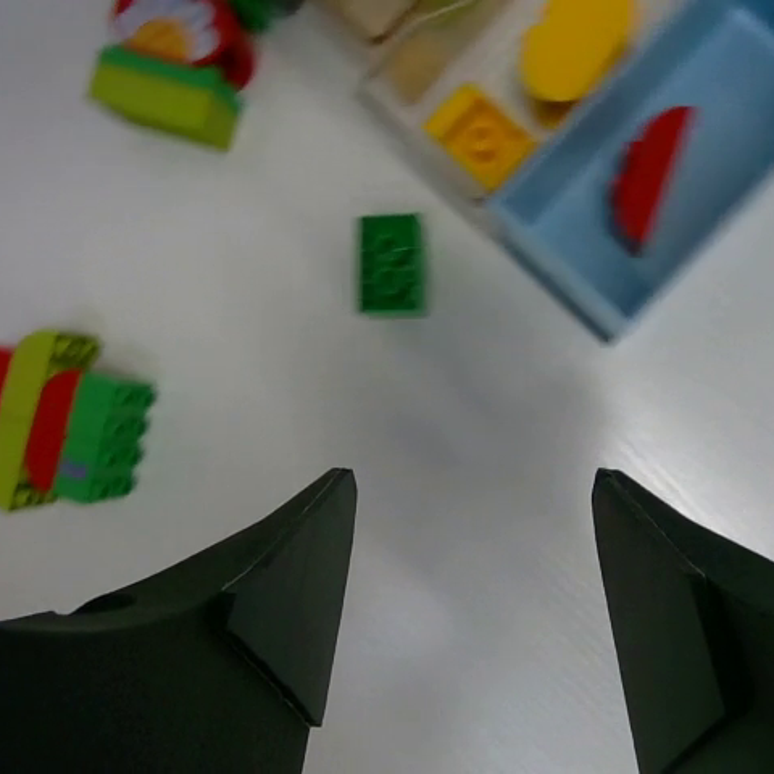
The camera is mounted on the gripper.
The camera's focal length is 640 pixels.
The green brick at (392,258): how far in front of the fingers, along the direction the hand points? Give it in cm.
16.7cm ahead.
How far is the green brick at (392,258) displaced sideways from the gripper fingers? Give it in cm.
Close to 3.9cm left.
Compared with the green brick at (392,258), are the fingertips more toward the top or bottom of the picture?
The fingertips are closer to the bottom edge than the green brick at (392,258).
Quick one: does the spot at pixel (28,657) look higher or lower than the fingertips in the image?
In the image, the spot at pixel (28,657) appears lower than the fingertips.
